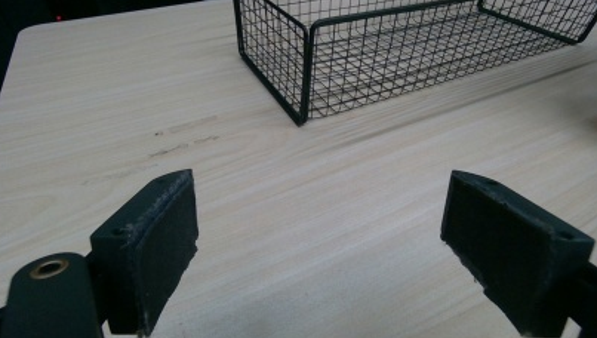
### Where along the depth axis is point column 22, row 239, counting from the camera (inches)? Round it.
7 inches

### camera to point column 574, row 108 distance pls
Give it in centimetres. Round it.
28 centimetres

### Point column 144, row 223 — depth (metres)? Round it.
0.07 metres

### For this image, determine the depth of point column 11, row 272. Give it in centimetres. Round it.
17 centimetres

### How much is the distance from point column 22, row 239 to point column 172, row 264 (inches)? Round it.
7 inches

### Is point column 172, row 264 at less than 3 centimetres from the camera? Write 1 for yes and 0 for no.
0

